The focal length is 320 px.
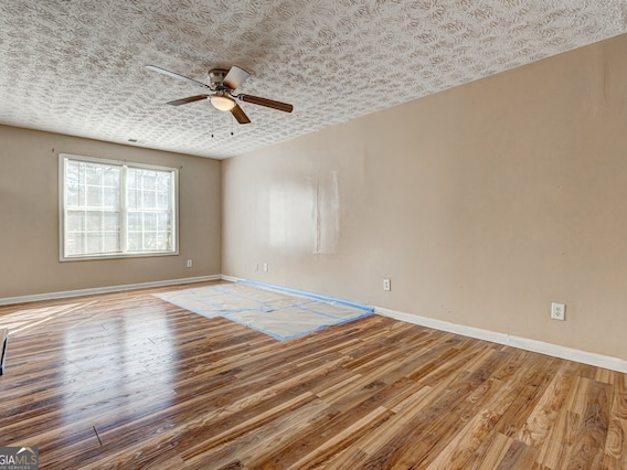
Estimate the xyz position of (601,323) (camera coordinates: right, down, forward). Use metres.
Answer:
(2.17, 0.67, 2.37)

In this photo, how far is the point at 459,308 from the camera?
316 cm

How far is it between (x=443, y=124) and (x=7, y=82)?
424cm

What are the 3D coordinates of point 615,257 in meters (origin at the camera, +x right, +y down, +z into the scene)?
(2.22, 0.17, 2.31)

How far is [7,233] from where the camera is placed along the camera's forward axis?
4498 millimetres

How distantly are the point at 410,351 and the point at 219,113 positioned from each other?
11.0 feet

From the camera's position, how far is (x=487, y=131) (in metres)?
2.95

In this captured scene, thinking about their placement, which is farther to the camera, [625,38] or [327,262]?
[327,262]

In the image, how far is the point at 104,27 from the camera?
2266 millimetres

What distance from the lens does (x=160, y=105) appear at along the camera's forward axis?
12.0ft

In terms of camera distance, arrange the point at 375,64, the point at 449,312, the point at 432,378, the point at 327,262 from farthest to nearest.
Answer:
the point at 327,262 → the point at 449,312 → the point at 375,64 → the point at 432,378

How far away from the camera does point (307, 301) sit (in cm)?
446

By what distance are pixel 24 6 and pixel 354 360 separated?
3258 mm

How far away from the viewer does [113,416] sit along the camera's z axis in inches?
71.3

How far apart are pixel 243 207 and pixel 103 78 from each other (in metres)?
3.29

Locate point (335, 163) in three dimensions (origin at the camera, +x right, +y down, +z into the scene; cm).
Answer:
(30, -97, 438)

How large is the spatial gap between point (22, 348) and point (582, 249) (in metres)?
4.68

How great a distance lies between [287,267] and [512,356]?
3.35 m

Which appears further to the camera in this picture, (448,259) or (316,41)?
(448,259)

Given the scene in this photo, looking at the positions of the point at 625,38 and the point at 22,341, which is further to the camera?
the point at 22,341

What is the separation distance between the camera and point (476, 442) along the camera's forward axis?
61.0 inches

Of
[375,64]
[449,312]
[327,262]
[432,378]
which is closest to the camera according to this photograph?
[432,378]

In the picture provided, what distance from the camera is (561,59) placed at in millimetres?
2526
